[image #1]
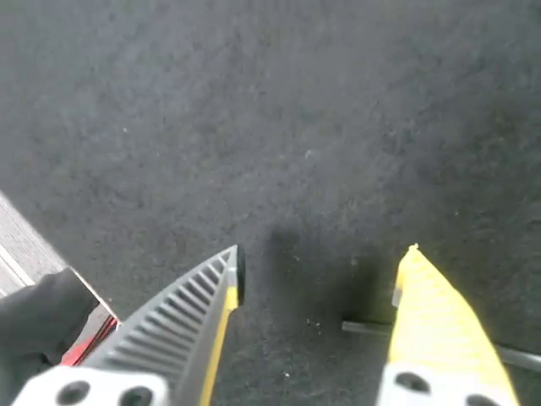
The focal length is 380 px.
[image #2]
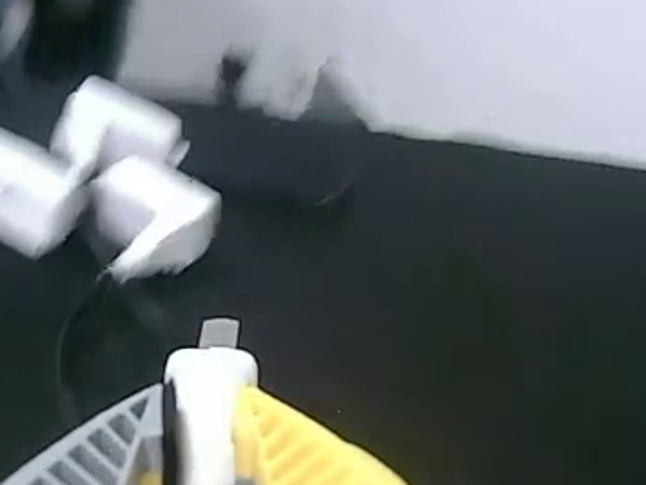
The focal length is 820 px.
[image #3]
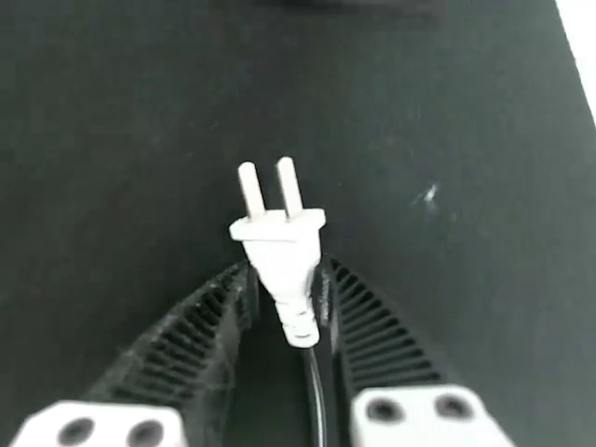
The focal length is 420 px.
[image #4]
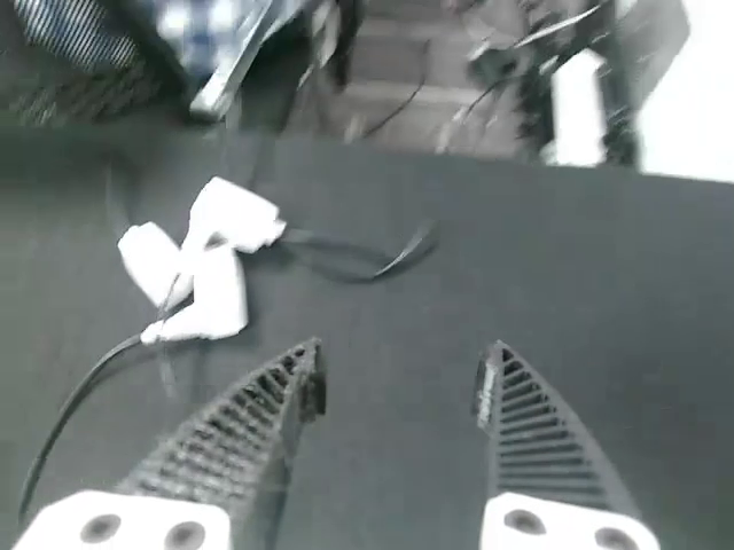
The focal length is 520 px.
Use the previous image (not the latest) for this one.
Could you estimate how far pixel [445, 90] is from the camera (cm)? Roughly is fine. 17
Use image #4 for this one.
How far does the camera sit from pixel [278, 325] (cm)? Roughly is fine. 34
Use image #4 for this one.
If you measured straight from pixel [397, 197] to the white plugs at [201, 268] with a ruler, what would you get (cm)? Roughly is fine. 14
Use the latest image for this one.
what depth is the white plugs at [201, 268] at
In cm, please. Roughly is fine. 34
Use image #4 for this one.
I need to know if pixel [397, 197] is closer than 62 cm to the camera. yes
